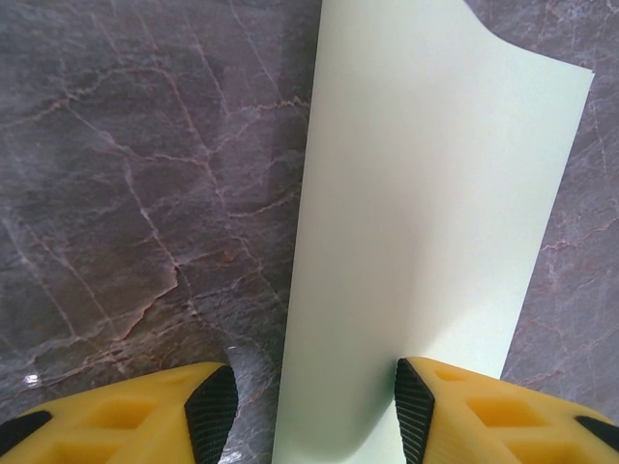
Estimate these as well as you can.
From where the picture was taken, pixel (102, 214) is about 70 mm away.
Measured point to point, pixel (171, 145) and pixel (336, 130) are 34 mm apart.
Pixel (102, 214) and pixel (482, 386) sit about 79 mm from each other.
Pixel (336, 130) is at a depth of 81 mm.
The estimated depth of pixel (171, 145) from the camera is 71 mm.
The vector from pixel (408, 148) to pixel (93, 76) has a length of 65 mm.
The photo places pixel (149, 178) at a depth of 71 mm.
